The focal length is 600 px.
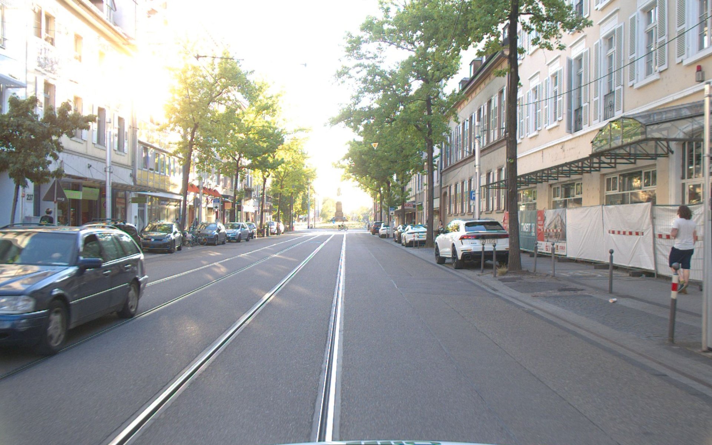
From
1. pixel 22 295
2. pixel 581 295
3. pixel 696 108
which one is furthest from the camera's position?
pixel 696 108

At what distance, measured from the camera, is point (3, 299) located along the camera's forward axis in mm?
6627

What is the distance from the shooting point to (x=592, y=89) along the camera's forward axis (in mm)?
22545

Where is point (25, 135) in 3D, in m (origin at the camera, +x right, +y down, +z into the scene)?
(-10.16, -2.40, 18.10)

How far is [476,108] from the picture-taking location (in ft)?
142

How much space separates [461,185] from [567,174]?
23.6 metres

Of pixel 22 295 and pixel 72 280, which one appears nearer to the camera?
pixel 22 295

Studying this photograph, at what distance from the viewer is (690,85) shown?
53.3ft

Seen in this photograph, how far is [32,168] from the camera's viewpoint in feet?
56.4

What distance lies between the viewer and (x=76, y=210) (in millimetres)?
34544

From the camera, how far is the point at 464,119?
4785 centimetres

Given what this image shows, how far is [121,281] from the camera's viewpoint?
878 centimetres

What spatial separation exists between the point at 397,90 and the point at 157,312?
93.2 feet

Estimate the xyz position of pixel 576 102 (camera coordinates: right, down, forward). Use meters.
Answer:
(8.83, -4.58, 24.62)

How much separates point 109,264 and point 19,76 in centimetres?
2094

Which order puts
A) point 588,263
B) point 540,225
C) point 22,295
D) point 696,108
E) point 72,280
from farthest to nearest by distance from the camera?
point 540,225
point 588,263
point 696,108
point 72,280
point 22,295

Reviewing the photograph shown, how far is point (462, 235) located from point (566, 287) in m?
6.44

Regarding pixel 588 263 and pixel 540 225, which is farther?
pixel 540 225

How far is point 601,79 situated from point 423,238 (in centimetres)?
1851

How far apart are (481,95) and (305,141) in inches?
1403

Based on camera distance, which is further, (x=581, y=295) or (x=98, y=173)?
(x=98, y=173)

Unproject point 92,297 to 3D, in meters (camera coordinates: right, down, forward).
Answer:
(-3.48, 0.97, 7.71)

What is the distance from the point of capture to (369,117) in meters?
35.6
